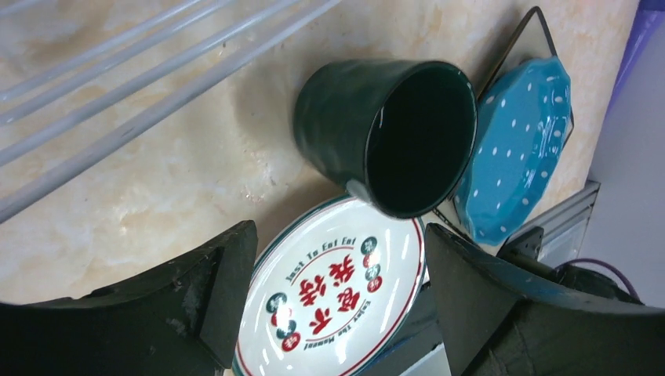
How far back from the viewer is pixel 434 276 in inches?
5.19

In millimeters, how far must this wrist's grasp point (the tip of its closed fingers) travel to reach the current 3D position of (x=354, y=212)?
126

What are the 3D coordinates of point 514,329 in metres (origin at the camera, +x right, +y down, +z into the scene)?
(0.038, 0.031, 0.073)

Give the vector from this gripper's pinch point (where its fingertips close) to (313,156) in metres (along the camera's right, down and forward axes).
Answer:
(-0.016, -0.039, 0.067)

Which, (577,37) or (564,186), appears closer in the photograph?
(577,37)

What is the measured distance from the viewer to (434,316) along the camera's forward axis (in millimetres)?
429

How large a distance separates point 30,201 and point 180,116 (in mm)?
81

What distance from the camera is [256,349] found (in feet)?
0.866

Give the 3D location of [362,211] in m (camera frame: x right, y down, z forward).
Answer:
(0.020, 0.019, 0.277)

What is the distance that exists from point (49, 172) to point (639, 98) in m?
0.764

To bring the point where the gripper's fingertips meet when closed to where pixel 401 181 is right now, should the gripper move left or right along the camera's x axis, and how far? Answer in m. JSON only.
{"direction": "right", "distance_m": 0.042}

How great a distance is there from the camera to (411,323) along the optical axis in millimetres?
405

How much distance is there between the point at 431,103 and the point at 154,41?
6.30 inches

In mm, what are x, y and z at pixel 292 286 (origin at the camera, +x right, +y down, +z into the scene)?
(-37, 79, 271)

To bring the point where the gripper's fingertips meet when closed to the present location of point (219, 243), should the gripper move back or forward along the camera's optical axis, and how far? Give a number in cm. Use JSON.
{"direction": "back", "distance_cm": 3.6}

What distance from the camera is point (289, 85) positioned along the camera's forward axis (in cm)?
21.9

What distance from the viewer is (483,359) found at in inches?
3.46

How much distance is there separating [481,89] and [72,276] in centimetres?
33.2

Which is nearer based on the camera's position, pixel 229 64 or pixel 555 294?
pixel 555 294

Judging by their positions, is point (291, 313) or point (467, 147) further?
point (291, 313)

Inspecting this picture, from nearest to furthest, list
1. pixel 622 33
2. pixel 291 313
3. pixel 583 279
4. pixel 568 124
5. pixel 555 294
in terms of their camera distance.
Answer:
pixel 555 294 < pixel 291 313 < pixel 583 279 < pixel 568 124 < pixel 622 33

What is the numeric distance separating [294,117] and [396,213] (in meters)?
0.094

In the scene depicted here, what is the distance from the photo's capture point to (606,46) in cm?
46.6

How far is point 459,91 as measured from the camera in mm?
192

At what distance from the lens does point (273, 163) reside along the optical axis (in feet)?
0.757

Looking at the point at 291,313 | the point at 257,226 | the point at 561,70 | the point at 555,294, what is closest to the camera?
the point at 555,294

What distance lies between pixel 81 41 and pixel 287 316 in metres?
0.227
